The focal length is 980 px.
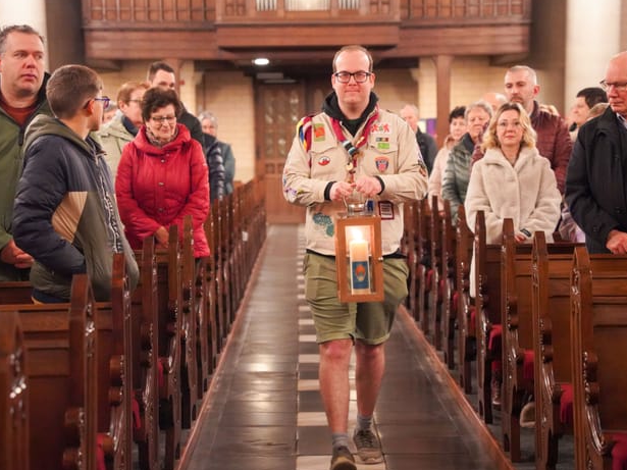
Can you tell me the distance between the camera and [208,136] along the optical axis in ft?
30.0

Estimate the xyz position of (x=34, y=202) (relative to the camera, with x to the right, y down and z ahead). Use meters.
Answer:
(-0.95, -0.11, 3.33)

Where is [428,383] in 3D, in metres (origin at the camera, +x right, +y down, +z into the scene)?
(0.70, 0.91, 5.97)

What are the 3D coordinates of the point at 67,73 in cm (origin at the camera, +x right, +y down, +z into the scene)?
(-86, -56, 341)

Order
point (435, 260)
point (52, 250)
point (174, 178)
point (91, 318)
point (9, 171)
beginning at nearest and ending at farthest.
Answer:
point (91, 318) < point (52, 250) < point (9, 171) < point (174, 178) < point (435, 260)

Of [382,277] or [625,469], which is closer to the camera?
[625,469]

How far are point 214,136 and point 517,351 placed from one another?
6.71 metres

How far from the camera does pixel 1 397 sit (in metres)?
1.87

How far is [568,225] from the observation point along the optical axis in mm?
6138

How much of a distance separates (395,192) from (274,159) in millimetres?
14819

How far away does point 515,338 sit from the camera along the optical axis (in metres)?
4.19

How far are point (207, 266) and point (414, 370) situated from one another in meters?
1.50

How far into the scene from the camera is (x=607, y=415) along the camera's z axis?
3191 millimetres

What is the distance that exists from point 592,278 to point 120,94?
141 inches

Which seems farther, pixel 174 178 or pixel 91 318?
pixel 174 178

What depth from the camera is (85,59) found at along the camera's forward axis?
51.3 feet

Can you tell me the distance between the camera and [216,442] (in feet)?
15.7

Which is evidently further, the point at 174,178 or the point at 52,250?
the point at 174,178

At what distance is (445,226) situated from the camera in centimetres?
623

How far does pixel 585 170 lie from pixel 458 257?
52.6 inches

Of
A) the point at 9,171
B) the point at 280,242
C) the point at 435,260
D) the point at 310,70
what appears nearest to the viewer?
the point at 9,171

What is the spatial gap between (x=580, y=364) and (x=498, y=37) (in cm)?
1297

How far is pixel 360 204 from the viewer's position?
12.7ft
